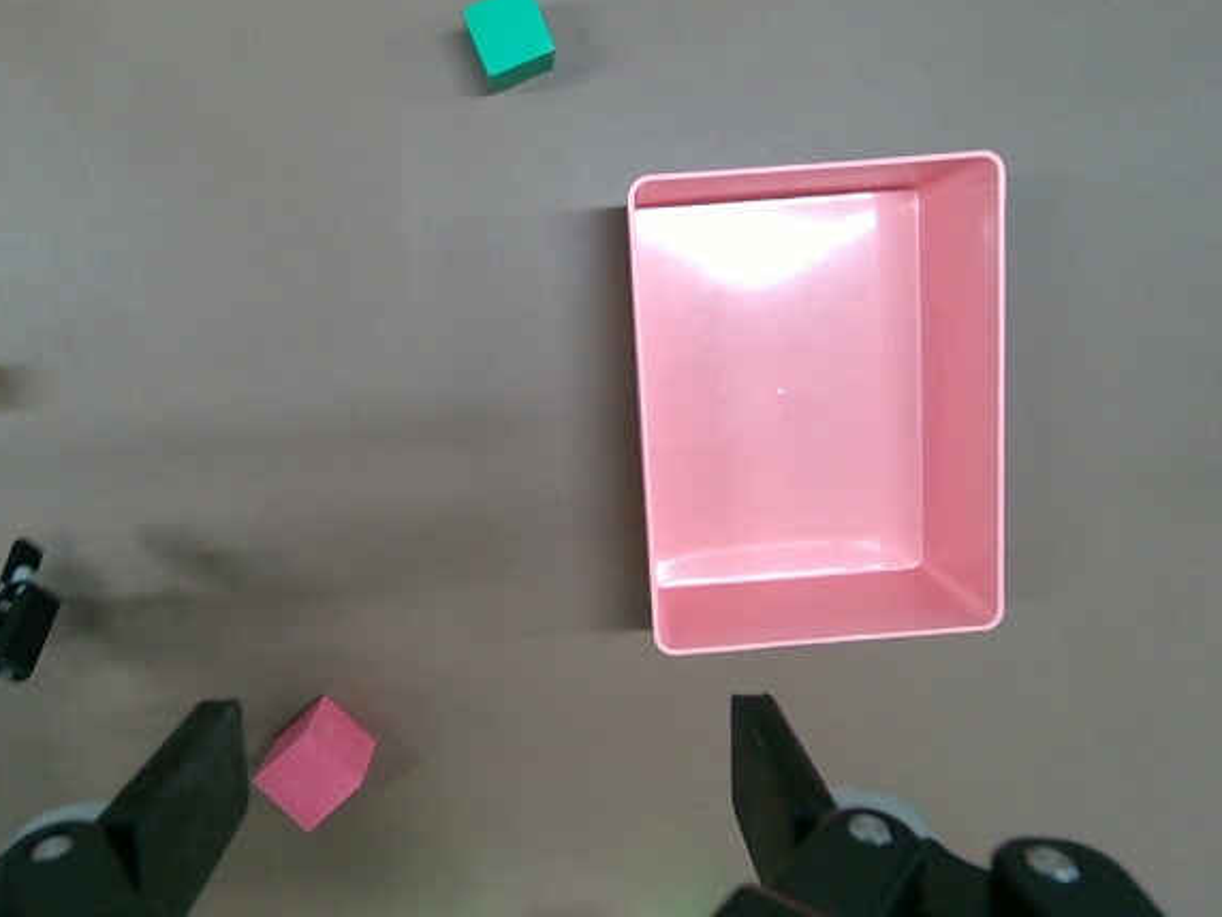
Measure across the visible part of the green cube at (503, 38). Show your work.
Physical span ≈ 4.9 cm
Opposite edges: (478, 49), (545, 23)
Apparent span = √((545 − 478)² + (49 − 23)²) = 72 px
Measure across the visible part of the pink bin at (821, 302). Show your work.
Physical span ≈ 24.9 cm
Opposite edges: (642, 413), (1003, 393)
Apparent span = √((1003 − 642)² + (413 − 393)²) = 362 px
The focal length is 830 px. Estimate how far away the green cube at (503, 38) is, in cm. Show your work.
Depth = focal length × physical span / apparent span = 830 × 4.9 / 72 = 56.5 cm
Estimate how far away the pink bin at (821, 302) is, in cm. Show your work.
Depth = focal length × physical span / apparent span = 830 × 24.9 / 362 = 57.1 cm
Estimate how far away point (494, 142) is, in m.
0.614
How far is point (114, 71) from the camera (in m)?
0.605
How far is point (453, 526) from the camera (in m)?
0.657
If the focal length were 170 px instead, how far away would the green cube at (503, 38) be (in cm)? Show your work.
Depth = focal length × physical span / apparent span = 170 × 4.9 / 72 = 11.6 cm
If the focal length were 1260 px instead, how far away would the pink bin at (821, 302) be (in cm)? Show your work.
Depth = focal length × physical span / apparent span = 1260 × 24.9 / 362 = 86.7 cm
